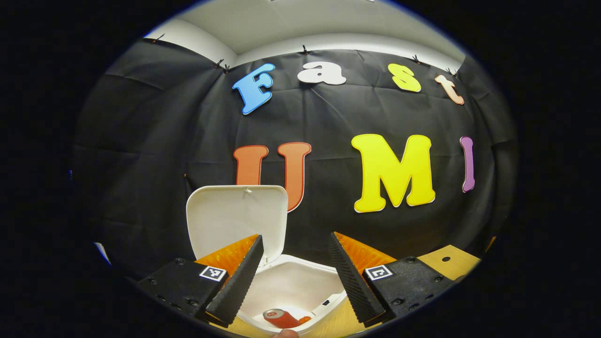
**The spot at pixel x=222, y=180 and the spot at pixel x=211, y=269: distance in cm? Leave out the unit.**
51.1

**The spot at pixel x=317, y=76: less than 100 centimetres from camera?**
Yes.

**distance camera the spot at pixel x=193, y=108
Give it in cm. Leave out the unit.**
56.2

